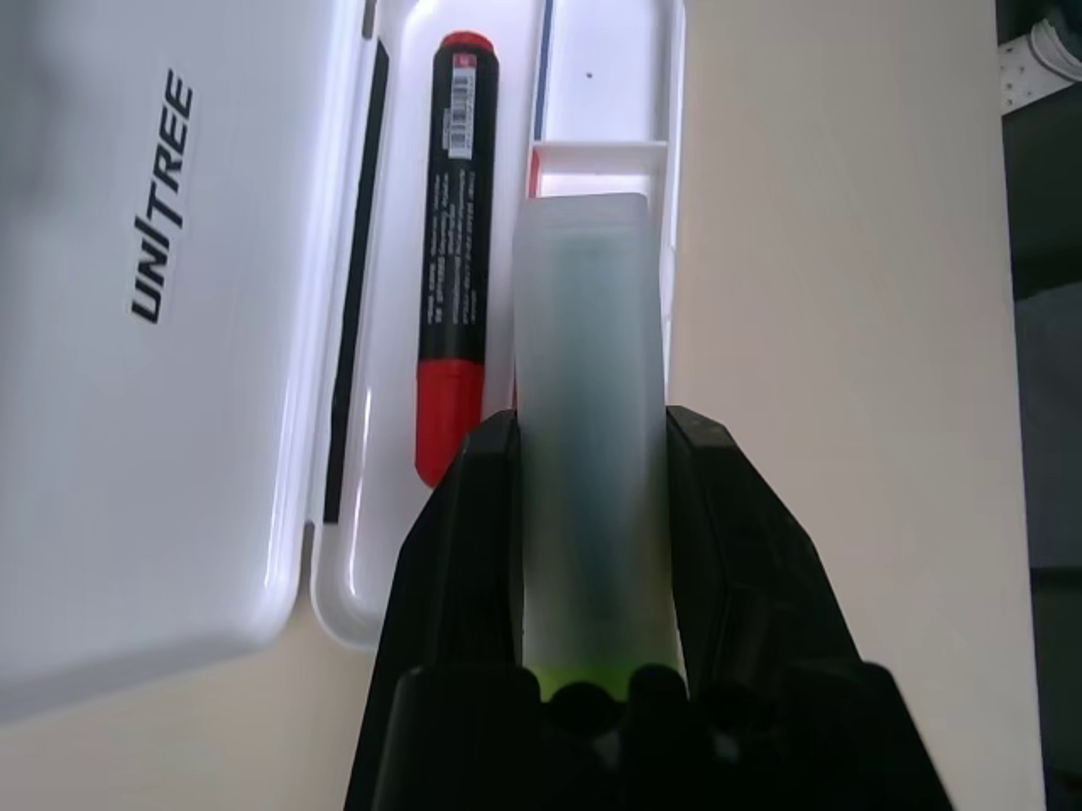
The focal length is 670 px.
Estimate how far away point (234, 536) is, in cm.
15.9
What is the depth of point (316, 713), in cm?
17.6
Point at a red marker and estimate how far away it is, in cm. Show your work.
Position in the image: (467, 68)
Edge pixels: (424, 258), (487, 261)
Apparent span = sqrt((487 - 424)^2 + (261 - 258)^2) = 63 px
Real span: about 1.7 cm
Distance from the camera = focal length * real span / apparent span = 670 * 1.7 / 63 = 18.1 cm
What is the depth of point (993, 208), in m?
0.17
